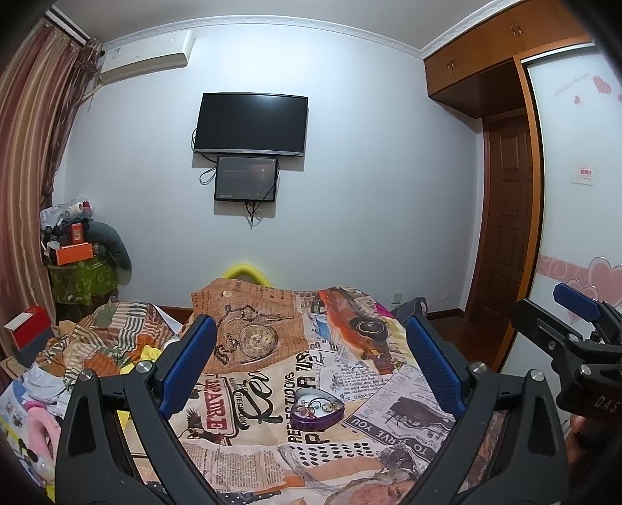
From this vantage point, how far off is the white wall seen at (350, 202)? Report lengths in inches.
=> It's about 65.1 inches away.
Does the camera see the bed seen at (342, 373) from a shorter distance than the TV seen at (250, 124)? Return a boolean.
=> true
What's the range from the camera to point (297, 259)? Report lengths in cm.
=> Maybe 166.3 centimeters.
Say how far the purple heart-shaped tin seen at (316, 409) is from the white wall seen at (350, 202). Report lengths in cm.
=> They're about 145.4 centimeters apart.
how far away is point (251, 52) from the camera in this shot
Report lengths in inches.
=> It's 50.3 inches away.
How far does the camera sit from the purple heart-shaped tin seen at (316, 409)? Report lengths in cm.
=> Around 37.0 centimeters.
